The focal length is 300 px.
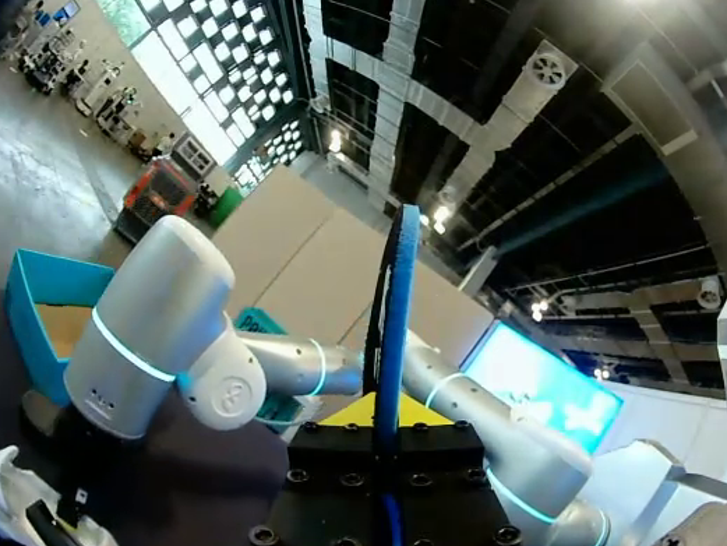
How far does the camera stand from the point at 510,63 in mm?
3707

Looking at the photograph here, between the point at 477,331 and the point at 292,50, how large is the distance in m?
8.239

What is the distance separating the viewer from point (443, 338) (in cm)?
200.2

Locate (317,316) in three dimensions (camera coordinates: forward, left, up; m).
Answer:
(2.219, 0.353, -0.328)

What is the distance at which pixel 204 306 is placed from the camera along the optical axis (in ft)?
0.683

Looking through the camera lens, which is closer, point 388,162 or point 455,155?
point 455,155

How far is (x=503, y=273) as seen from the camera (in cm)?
843.4

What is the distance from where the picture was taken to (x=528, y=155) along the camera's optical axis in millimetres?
5071

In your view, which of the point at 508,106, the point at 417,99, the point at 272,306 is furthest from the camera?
the point at 417,99

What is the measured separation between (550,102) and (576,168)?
139.2 centimetres

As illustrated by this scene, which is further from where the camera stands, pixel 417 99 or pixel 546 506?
pixel 417 99

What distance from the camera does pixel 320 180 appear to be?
9.902 metres

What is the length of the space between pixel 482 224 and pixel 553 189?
2815 mm

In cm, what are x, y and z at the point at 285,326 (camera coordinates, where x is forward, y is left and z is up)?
(222.9, 61.5, -40.9)

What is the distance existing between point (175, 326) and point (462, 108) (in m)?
6.289

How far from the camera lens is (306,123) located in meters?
9.004

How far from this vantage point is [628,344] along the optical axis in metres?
5.807

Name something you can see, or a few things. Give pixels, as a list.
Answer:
- insole (395, 302)
